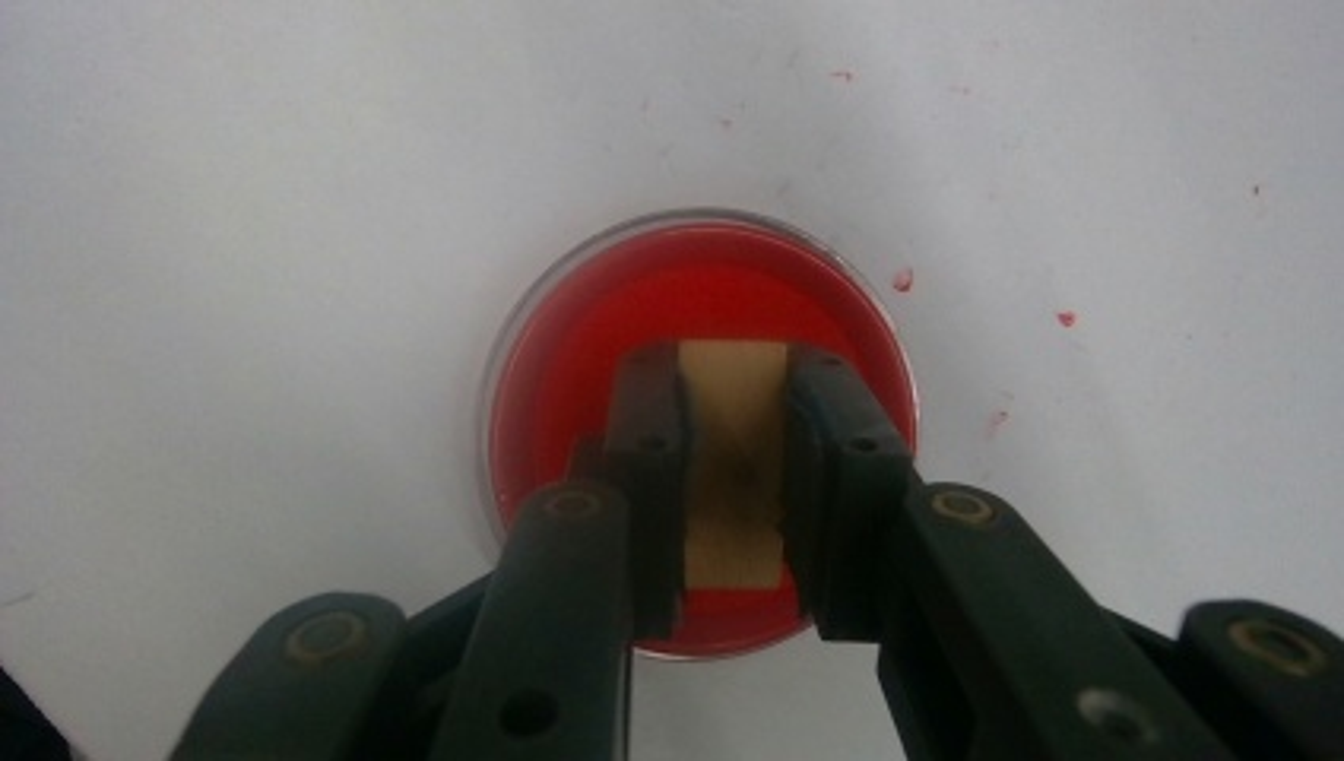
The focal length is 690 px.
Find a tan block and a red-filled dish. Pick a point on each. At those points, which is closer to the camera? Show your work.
Tan block: pixel (733, 461), depth ~ 9.8 cm
Red-filled dish: pixel (568, 347), depth ~ 11.8 cm
Compare the depths: 9.8 < 11.8
Answer: tan block
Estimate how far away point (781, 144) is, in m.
0.13
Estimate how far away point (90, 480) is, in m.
0.12
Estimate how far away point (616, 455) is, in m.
0.08
